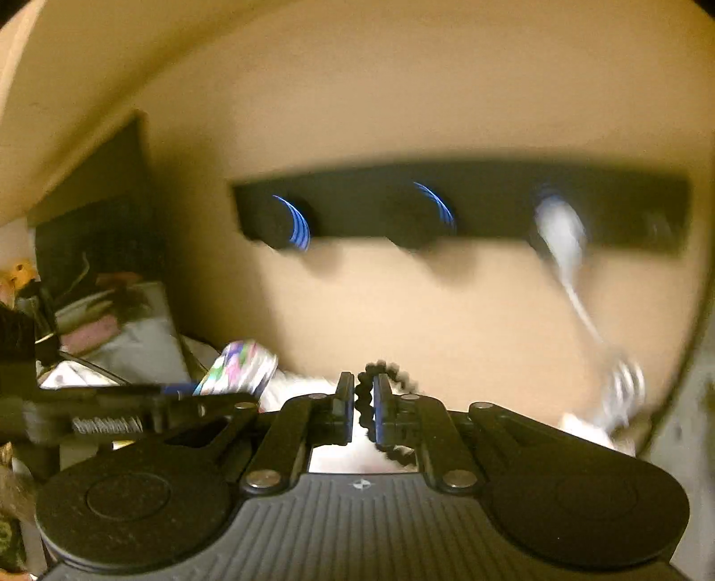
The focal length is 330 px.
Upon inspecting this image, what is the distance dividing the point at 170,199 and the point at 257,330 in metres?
0.249

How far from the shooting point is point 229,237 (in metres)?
0.414

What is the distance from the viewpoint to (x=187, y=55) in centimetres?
30.2

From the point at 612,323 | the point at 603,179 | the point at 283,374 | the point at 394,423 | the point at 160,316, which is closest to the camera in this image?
the point at 394,423

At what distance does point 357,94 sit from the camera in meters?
0.268

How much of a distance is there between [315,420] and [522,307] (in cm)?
27.5

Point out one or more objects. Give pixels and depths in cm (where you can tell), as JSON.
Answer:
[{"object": "black beaded hair tie", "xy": [364, 392]}, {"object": "black wall rack", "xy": [469, 206], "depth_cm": 27.6}]

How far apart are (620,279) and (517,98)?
7.49 inches

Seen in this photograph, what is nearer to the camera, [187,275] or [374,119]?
[374,119]

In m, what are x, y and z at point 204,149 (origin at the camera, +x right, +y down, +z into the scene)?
(-0.213, -0.211, 0.363)

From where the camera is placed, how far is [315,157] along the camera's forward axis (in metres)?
0.314

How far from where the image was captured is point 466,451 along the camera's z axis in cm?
6.6

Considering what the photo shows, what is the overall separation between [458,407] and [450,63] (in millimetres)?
383

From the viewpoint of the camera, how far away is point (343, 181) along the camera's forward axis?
0.312 meters

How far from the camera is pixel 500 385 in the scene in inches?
14.21

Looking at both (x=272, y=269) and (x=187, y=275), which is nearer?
(x=272, y=269)

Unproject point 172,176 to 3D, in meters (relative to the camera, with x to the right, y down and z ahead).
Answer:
(-0.290, -0.199, 0.407)

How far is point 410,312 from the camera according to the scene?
0.362 metres
